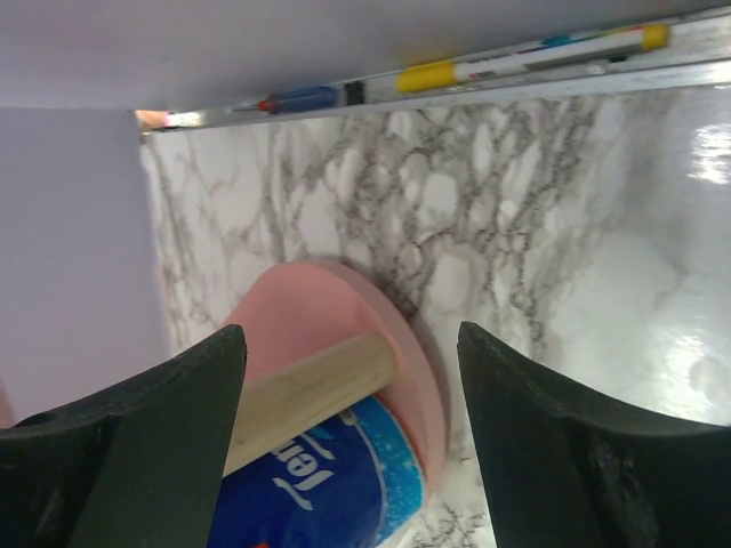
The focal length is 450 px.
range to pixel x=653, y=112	16 centimeters
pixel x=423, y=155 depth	23 centimeters
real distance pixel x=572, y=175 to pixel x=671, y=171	3 centimeters
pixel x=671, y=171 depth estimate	16 centimeters
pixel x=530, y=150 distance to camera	19 centimeters
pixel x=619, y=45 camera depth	16 centimeters
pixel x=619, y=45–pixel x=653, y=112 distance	3 centimeters
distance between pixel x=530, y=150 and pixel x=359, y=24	9 centimeters
